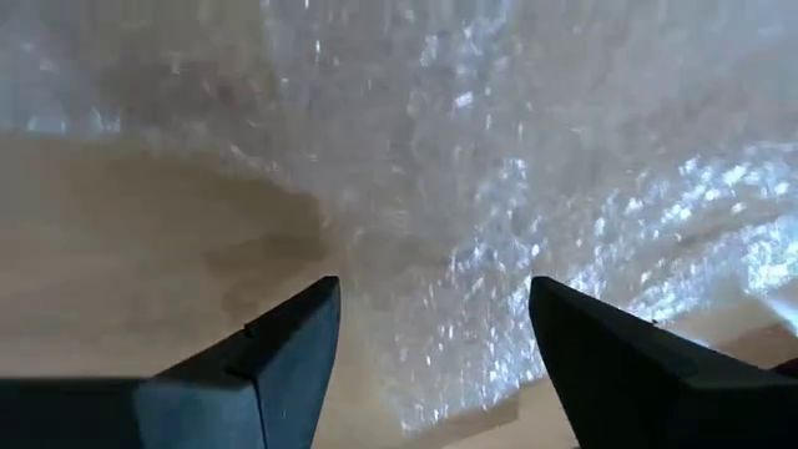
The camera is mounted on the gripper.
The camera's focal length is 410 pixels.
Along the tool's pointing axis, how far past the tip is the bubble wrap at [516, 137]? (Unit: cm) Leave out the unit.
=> 1.9
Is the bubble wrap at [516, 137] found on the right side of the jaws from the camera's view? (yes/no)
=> Yes
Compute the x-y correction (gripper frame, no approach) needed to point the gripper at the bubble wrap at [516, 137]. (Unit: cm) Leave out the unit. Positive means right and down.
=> (2.2, -4.0)
